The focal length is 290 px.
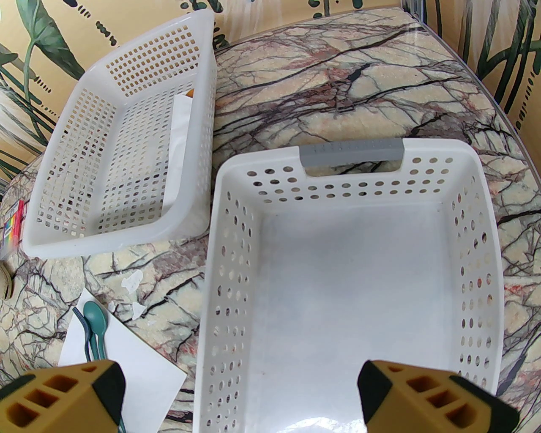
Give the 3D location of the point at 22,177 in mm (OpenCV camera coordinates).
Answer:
(-596, -110, 571)

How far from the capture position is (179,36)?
1.160 feet

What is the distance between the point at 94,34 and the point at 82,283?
428mm

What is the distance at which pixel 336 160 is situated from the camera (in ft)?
0.628

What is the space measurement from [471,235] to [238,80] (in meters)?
0.355

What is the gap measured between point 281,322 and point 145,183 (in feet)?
0.799

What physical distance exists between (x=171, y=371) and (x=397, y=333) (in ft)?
0.735

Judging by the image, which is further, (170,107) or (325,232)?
(170,107)

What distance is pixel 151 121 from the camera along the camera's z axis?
40.5cm

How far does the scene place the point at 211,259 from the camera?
0.641 feet

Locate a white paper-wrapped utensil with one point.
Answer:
[181,127]

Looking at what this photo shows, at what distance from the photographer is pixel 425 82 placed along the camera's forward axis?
27.3cm

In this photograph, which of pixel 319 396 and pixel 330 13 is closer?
pixel 319 396

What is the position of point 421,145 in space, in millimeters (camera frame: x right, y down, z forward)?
(127, -53, 169)

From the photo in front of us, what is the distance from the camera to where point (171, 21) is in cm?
33.6

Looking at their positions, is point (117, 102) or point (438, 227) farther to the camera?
point (117, 102)

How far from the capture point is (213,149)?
342mm

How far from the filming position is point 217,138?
0.347 meters
